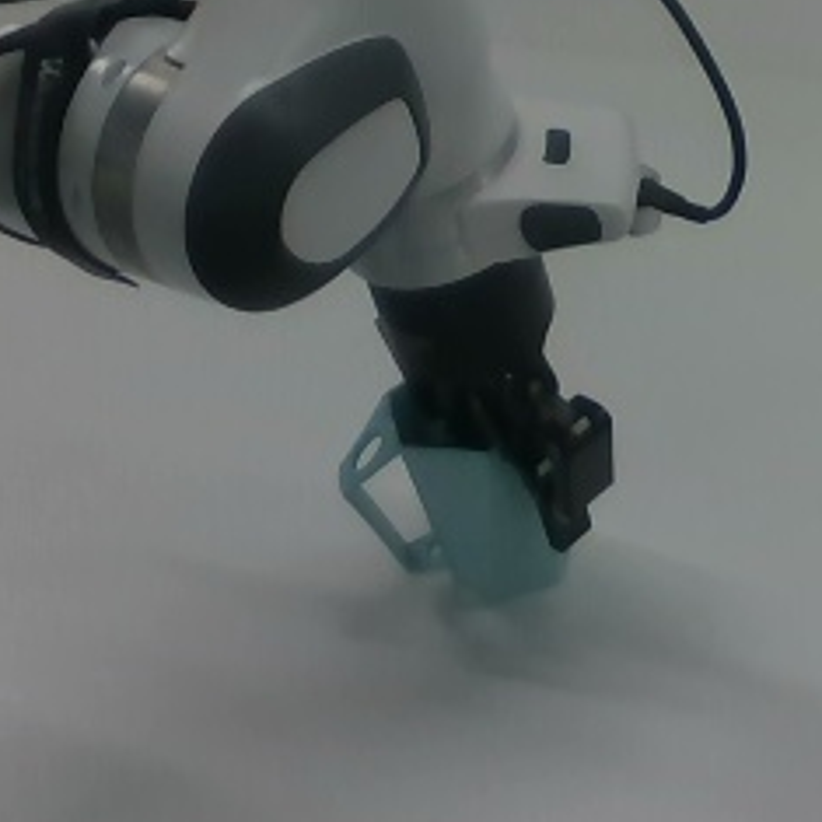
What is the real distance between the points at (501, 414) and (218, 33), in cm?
25.4
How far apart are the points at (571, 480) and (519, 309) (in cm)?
8.2
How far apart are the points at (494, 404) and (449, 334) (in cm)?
5.8
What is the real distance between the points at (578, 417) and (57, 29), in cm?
26.9
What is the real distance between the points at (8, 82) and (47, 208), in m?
0.048
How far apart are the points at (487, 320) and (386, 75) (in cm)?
15.1
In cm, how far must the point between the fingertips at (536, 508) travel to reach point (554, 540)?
3.3
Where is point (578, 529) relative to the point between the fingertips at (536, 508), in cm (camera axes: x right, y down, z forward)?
2.1, 0.5, -3.0
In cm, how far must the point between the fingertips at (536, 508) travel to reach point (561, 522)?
4.0
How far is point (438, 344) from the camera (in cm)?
87.7
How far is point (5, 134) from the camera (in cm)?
76.1
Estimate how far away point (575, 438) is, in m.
0.891
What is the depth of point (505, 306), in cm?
87.5
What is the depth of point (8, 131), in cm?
76.0
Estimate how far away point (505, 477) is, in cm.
101.1
